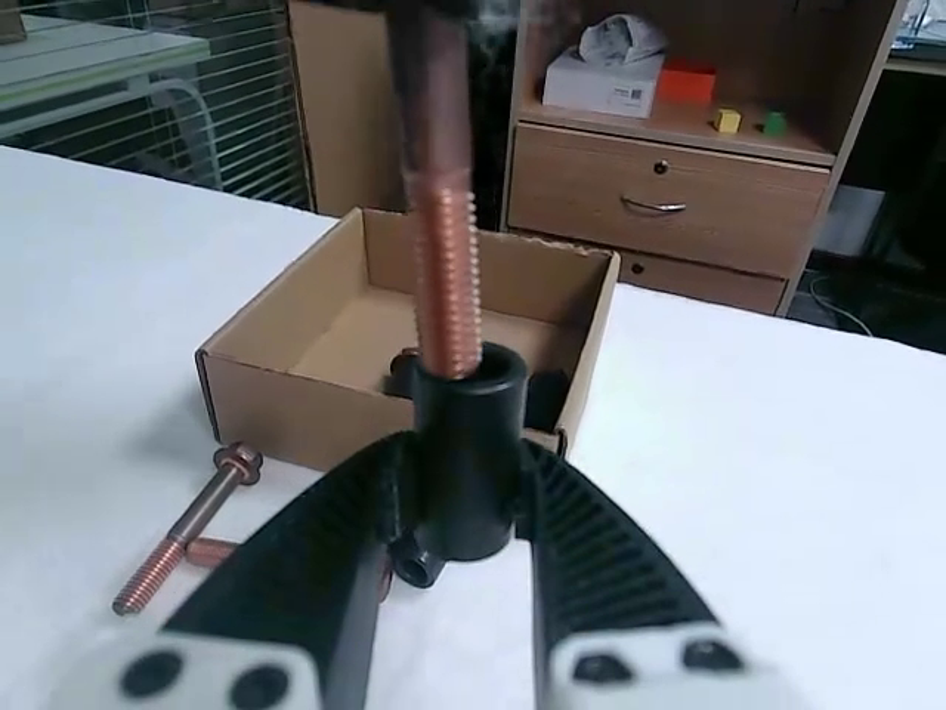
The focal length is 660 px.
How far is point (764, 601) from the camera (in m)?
0.245
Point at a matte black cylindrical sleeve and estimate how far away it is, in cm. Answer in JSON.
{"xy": [470, 429], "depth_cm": 11.0}
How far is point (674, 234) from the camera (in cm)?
112.7
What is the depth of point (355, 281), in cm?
38.5
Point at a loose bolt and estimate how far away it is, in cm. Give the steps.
Location: (185, 534)
Endpoints: (137, 611), (248, 449)
Size in pixels = √((248 − 137)² + (611 − 449)²) = 196 px
True size ≈ 6.8 cm
Depth = focal length × true size / size in pixels = 660 × 6.8 / 196 = 22.9 cm
